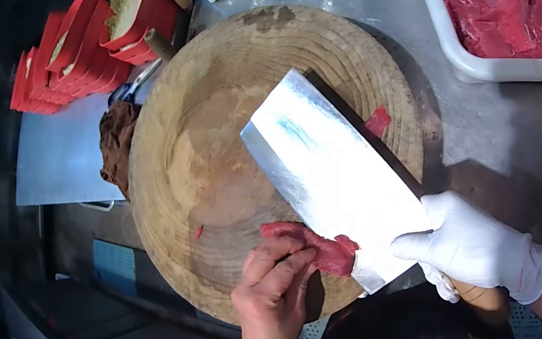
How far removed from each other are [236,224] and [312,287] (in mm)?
115

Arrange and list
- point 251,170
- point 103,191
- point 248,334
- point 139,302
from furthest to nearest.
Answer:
1. point 139,302
2. point 103,191
3. point 251,170
4. point 248,334

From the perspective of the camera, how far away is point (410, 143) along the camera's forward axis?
280mm

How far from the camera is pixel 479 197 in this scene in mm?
332

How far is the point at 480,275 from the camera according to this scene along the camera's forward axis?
0.185 metres

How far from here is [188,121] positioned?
40.0cm

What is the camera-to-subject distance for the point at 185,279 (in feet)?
1.238

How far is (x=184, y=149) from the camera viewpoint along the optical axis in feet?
1.302

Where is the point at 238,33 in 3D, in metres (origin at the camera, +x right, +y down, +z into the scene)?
(-0.050, -0.184, 0.380)

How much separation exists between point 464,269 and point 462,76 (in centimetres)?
28.0

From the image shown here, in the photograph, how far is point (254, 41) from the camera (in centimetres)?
36.9

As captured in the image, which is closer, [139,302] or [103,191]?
[103,191]

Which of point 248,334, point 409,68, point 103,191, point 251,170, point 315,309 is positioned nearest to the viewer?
point 248,334

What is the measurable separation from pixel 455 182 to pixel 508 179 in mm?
80

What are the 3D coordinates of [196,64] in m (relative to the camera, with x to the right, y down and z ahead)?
(-0.109, -0.149, 0.405)

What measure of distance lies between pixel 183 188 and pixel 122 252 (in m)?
1.560

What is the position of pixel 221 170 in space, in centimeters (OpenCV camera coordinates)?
(-6.0, 0.1, 36.8)

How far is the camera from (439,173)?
363 mm

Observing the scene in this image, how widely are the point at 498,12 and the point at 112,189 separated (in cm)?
75.4

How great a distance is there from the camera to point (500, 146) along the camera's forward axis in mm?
326

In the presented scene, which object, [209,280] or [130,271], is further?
[130,271]

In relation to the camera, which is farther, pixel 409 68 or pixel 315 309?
pixel 409 68

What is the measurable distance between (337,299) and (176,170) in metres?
0.261
